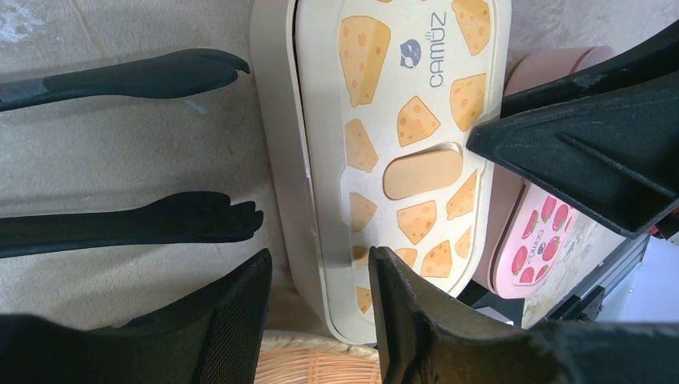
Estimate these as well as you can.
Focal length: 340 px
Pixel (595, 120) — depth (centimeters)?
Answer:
14.0 centimeters
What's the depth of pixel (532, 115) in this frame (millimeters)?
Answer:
147 millimeters
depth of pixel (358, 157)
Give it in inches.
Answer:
5.2 inches
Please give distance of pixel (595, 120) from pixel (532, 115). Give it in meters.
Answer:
0.024 meters
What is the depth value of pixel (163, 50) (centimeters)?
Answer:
12.8 centimeters
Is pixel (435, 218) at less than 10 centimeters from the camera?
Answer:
No
